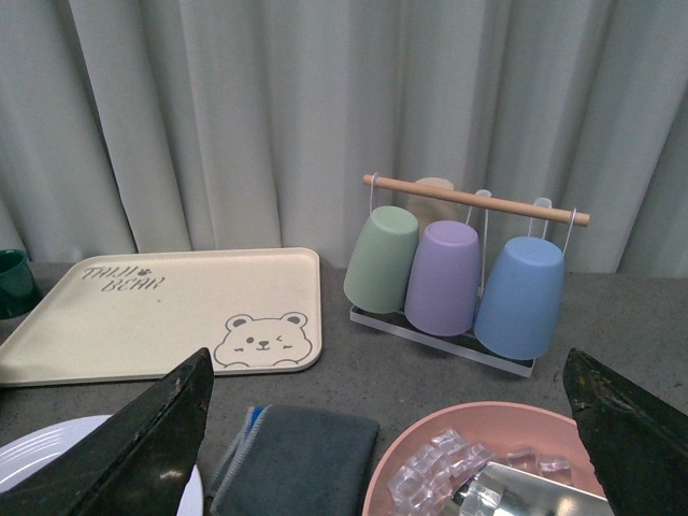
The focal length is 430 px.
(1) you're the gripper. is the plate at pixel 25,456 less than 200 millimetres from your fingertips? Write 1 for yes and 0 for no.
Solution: 0
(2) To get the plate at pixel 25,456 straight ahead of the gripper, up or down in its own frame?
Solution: Down.
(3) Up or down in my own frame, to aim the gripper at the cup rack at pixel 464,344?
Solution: Down.
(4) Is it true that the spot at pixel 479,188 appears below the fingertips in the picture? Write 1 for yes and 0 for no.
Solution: 0.
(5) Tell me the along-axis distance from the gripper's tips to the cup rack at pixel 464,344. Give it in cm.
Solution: 30.7 centimetres.
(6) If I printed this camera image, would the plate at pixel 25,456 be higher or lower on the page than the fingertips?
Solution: Lower.
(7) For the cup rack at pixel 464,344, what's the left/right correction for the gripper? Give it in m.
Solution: Right: 0.131 metres.
